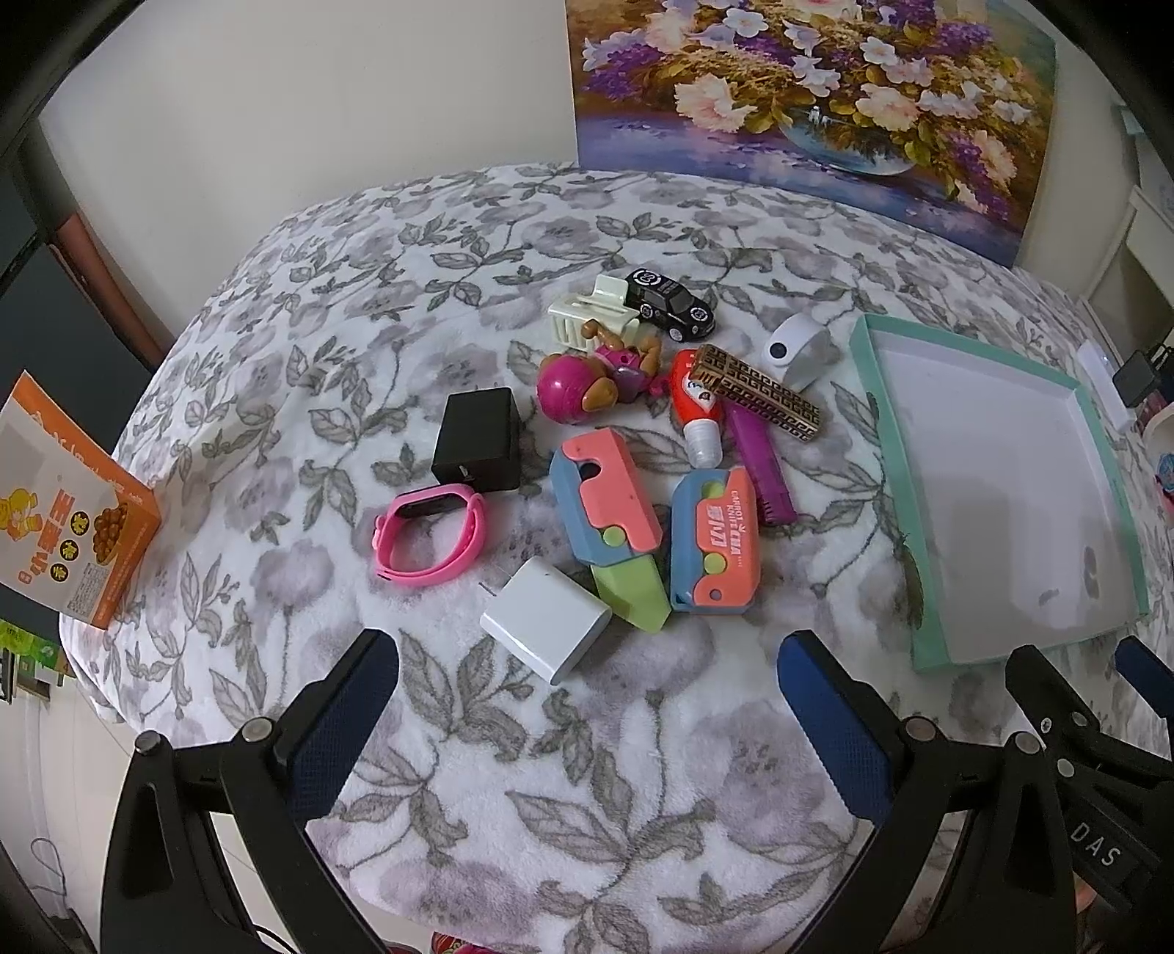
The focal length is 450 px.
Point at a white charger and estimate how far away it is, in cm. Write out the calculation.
Pixel: (545, 628)
Endpoints: (504, 586), (586, 651)
Size in the image = √((586 - 504)² + (651 - 586)²) = 105 px
True size ≈ 4.5 cm
Depth = focal length · true size / size in the image = 450 · 4.5 / 105 = 19.3 cm
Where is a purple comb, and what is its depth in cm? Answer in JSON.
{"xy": [764, 470], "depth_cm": 22.6}
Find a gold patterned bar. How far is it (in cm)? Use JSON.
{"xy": [764, 393], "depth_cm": 23.0}
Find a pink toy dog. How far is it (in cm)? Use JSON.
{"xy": [595, 379], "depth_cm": 23.4}
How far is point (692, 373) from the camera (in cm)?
23.6
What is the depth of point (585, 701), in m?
0.192
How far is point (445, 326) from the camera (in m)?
0.302
